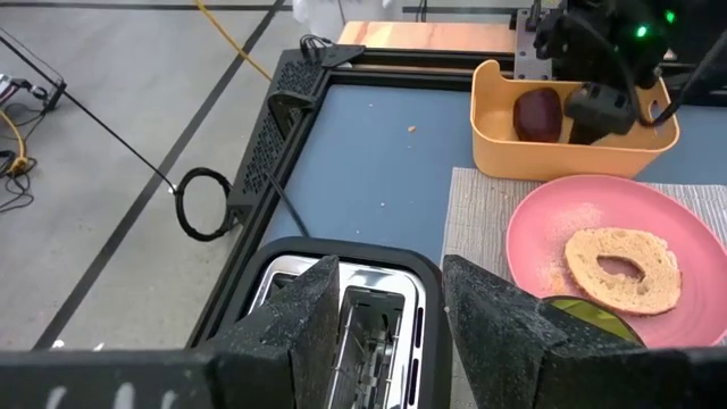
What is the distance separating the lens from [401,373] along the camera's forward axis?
0.180 meters

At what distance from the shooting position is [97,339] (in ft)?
4.307

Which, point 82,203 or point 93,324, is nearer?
point 93,324

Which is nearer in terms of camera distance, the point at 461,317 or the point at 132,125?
the point at 461,317

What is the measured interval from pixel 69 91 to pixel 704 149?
2.897 m

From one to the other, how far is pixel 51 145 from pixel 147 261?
1.088 metres

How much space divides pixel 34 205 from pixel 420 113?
6.681ft

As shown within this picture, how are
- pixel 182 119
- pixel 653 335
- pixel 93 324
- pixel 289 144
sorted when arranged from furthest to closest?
1. pixel 182 119
2. pixel 93 324
3. pixel 289 144
4. pixel 653 335

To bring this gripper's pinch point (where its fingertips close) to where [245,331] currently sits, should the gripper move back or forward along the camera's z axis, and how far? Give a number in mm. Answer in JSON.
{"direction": "back", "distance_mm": 48}

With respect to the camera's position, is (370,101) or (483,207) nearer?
(483,207)

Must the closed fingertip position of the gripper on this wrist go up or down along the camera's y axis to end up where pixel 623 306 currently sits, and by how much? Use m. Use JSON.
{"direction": "down", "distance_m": 0.070}

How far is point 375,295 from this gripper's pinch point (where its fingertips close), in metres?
0.103

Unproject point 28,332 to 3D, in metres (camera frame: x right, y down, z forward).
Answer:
(-1.260, 0.464, 1.358)

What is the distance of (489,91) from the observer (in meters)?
0.482

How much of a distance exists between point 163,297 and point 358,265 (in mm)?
1417

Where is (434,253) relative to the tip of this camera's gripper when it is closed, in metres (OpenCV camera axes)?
(0.065, 0.032, 0.298)

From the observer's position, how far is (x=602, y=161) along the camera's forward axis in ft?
1.254

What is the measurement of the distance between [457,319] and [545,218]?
342 mm

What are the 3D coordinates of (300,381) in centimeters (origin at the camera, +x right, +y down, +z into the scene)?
(-1.1, 2.9, 6.0)

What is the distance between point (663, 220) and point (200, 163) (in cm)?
175.8

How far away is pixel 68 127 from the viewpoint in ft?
6.620

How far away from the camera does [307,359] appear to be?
0.065 metres

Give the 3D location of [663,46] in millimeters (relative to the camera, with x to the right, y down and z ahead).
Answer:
(257, -140, 314)

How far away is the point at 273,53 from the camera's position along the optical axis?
7.063ft

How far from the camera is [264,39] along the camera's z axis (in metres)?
2.253

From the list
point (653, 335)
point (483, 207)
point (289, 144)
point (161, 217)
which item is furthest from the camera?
point (161, 217)

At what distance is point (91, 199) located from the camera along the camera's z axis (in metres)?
1.696
